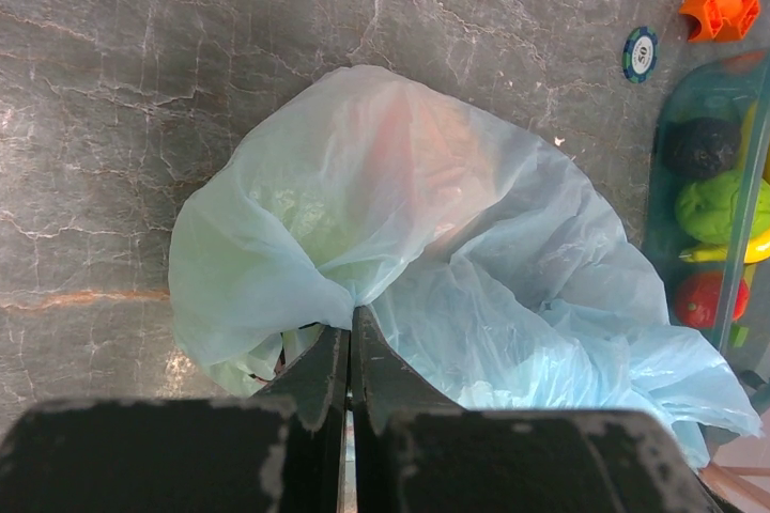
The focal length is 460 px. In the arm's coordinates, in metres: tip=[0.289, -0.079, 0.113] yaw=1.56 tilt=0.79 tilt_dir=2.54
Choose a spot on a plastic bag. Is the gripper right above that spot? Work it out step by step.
Plastic bag: pixel (382, 179)
Where the gripper would land: (252, 251)
Gap right in the image ~ 0.024 m
Gap up in the image ~ 0.041 m
Image right, in the arm's axes = (cos(yaw), sin(yaw)) = (cos(1.56), sin(1.56)) = (0.011, 1.000)
Image up, in the arm's axes = (-sin(yaw), cos(yaw)) = (-1.000, 0.011)
Move = gap right * image right + gap up * image up = 0.024 * (0.011, 1.000) + 0.041 * (-1.000, 0.011) = (-0.041, 0.024) m
Goal = tip + move = (0.289, -0.079) + (-0.041, 0.024) = (0.248, -0.055) m
Length of the move = sqrt((-0.041)**2 + 0.024**2) = 0.048 m
Lined up (within 0.02 m)? 0.048 >= 0.02, so no
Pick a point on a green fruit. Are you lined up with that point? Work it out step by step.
Green fruit: pixel (707, 200)
Where the gripper would land: (252, 251)
Gap right in the image ~ 0.379 m
Gap up in the image ~ 0.006 m
Image right, in the arm's axes = (cos(yaw), sin(yaw)) = (cos(1.56), sin(1.56)) = (0.011, 1.000)
Image up, in the arm's axes = (-sin(yaw), cos(yaw)) = (-1.000, 0.011)
Move = gap right * image right + gap up * image up = 0.379 * (0.011, 1.000) + 0.006 * (-1.000, 0.011) = (-0.002, 0.379) m
Goal = tip + move = (0.289, -0.079) + (-0.002, 0.379) = (0.287, 0.300) m
Length of the move = sqrt((-0.002)**2 + 0.379**2) = 0.379 m
Lined up (within 0.02 m)? 0.379 >= 0.02, so no
